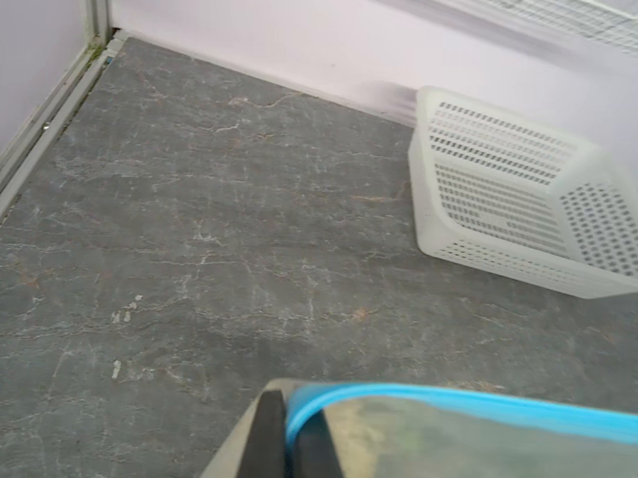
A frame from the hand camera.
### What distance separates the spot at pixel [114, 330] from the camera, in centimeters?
About 40 centimeters

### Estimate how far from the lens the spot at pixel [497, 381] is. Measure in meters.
About 0.52 meters

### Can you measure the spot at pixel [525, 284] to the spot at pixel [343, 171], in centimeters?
About 30 centimeters

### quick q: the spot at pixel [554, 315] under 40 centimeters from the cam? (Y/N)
N

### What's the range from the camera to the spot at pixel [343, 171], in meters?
About 0.61 meters

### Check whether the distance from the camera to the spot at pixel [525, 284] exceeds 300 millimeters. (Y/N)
Y

